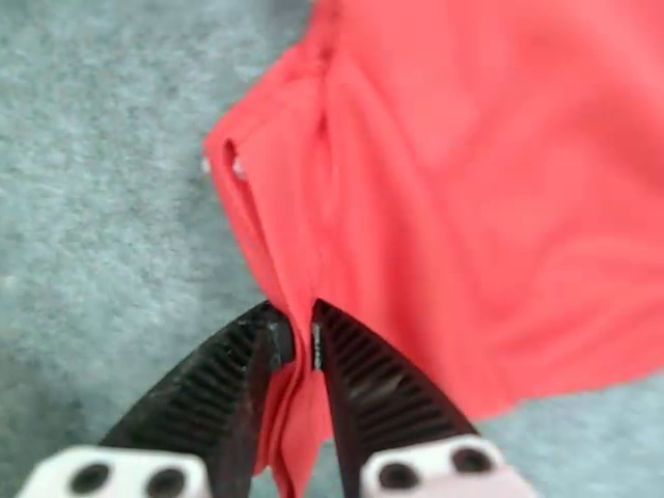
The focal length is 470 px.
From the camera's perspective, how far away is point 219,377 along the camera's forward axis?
0.10 metres

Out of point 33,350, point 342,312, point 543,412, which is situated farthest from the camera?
point 543,412

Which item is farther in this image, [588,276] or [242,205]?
[588,276]

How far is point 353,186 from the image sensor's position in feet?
0.44

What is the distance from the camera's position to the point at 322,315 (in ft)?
0.40

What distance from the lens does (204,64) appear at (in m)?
0.12

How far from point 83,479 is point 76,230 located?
80mm

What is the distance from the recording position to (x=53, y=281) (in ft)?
0.45

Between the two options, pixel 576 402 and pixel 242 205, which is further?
pixel 576 402

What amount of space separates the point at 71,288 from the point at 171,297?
28 mm

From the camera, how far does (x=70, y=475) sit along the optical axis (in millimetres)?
71

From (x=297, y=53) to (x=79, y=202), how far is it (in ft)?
0.23

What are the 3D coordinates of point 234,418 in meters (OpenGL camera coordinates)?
(-0.017, -0.033, -0.087)

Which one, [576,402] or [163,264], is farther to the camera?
[576,402]

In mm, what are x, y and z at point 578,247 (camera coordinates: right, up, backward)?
(84, -2, -158)

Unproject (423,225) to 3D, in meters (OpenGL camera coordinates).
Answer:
(0.029, 0.005, -0.138)

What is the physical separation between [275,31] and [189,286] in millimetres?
78

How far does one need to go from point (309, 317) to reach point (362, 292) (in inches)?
1.01

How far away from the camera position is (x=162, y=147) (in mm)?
127

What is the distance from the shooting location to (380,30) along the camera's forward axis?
11.9cm

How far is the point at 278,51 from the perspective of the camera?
4.80 inches

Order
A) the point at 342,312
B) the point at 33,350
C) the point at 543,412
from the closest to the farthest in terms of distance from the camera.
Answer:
1. the point at 342,312
2. the point at 33,350
3. the point at 543,412

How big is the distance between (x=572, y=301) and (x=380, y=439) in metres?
0.11
